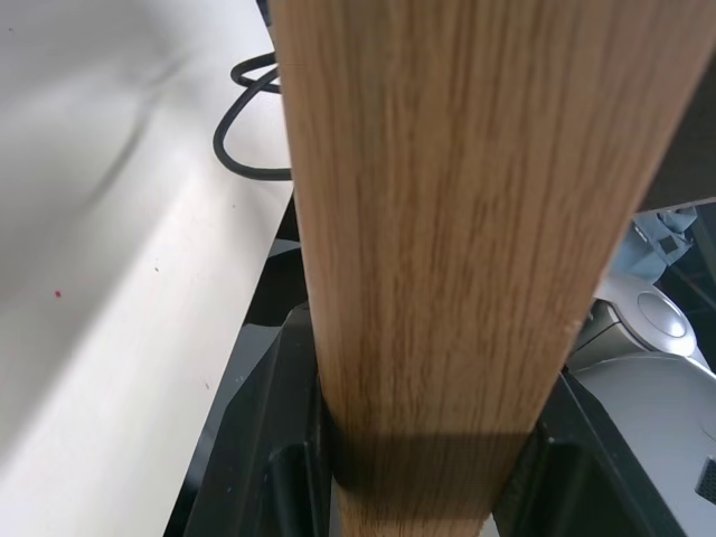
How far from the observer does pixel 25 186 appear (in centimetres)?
18.5

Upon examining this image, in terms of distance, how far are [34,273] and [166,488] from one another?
118 mm

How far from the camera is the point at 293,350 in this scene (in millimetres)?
70

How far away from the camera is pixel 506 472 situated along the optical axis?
67mm

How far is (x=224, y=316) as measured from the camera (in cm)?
29.4

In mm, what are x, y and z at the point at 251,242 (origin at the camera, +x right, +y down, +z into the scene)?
(-86, -23, 354)

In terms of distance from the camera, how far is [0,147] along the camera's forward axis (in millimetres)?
180

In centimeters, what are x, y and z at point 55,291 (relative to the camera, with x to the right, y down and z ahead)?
(-12.9, 0.9, 18.6)

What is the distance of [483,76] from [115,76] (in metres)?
0.28

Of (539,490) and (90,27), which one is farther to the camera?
(90,27)

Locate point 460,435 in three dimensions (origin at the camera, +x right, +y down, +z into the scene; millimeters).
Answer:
(14, 23, 62)

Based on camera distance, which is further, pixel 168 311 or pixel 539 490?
pixel 168 311

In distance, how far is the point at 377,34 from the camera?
4.2 cm

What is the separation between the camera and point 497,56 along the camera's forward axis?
0.04m

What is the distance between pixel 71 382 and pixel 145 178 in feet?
0.41

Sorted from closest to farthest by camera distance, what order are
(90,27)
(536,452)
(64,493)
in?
(536,452)
(64,493)
(90,27)

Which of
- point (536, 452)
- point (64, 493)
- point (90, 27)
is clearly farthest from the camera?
point (90, 27)

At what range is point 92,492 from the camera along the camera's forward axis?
7.06 inches

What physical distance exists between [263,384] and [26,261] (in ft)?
0.54

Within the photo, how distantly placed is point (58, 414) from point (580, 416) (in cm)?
19.2

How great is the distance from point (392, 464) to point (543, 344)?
29 mm

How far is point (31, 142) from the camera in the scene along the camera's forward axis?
19.3 cm

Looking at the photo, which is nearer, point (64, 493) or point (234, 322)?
point (64, 493)
